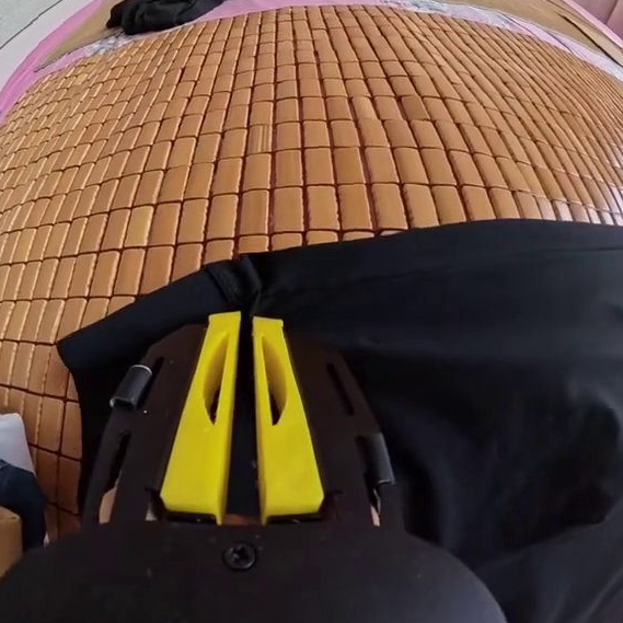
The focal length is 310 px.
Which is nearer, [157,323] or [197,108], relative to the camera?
[157,323]

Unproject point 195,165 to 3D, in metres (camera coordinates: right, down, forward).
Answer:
(-0.101, -0.133, 0.247)

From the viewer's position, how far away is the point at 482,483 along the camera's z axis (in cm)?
15.3

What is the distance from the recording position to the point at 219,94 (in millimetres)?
289

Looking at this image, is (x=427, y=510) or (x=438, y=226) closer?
(x=427, y=510)

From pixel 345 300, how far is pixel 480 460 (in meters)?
0.127

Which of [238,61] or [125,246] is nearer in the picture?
[125,246]

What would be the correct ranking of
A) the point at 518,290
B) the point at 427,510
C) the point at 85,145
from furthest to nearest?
1. the point at 85,145
2. the point at 518,290
3. the point at 427,510

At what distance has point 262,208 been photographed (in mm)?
225

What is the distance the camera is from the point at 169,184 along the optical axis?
0.787 ft

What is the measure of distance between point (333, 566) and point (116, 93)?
0.530 m

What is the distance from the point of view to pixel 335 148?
0.816 ft

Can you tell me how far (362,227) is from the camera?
21.8 centimetres

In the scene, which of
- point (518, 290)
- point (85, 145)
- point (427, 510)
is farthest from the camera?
point (85, 145)

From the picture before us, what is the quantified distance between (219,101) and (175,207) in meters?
0.157

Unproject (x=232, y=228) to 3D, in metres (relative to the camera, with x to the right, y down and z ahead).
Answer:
(-0.058, -0.063, 0.221)

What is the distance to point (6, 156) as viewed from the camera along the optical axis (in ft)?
0.958

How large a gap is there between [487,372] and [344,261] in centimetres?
11.4

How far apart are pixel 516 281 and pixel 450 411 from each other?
104 millimetres

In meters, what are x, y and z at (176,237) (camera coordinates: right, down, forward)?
(-0.105, -0.060, 0.223)

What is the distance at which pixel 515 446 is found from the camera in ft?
0.520

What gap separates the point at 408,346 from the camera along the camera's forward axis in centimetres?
17.9

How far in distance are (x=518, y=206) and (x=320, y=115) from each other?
197 mm
